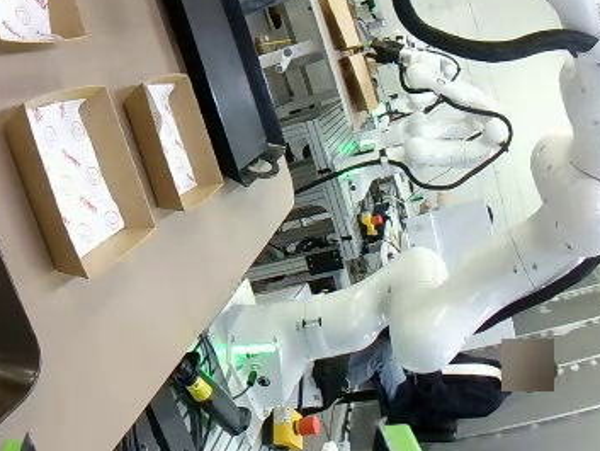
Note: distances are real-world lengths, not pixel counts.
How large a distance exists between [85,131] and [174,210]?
14.3cm

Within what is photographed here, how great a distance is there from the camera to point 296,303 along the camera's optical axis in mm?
1089

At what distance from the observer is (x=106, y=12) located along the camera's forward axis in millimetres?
617

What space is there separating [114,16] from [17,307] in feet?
1.29

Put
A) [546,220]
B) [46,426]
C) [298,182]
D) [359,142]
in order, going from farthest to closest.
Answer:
[359,142] > [298,182] > [546,220] > [46,426]

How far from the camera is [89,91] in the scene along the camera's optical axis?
527 mm

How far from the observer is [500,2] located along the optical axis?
13.271ft

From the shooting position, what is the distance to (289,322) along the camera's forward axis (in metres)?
1.06

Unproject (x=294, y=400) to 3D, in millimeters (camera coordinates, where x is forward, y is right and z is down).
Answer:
(1191, -6, 348)

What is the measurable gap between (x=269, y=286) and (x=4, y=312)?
2356 millimetres

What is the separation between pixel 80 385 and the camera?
446 mm

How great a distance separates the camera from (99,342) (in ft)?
1.59

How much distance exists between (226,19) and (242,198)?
335 millimetres

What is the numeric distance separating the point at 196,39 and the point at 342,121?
217.0 centimetres

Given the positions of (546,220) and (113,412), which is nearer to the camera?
(113,412)

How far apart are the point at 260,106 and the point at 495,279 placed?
1.595 feet

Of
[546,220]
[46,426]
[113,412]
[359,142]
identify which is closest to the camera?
[46,426]

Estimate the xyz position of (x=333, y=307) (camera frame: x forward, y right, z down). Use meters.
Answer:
(1.058, 0.060, 0.141)

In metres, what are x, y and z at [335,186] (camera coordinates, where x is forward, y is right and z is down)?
(2.531, 0.149, -0.161)

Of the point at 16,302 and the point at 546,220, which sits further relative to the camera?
the point at 546,220

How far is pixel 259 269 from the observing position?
8.910 ft

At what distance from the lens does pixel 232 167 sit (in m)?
0.84

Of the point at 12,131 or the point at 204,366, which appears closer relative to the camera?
the point at 12,131
